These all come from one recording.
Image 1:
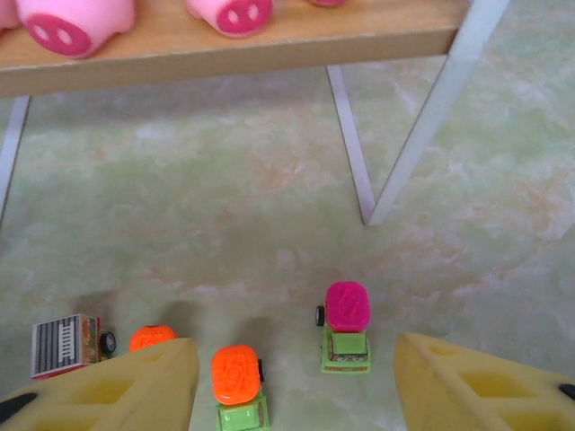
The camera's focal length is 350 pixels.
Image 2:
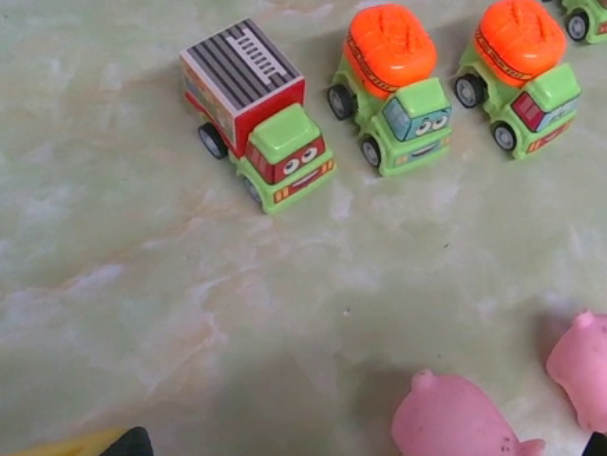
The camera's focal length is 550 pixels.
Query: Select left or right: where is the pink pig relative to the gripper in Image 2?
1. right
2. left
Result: 1. right
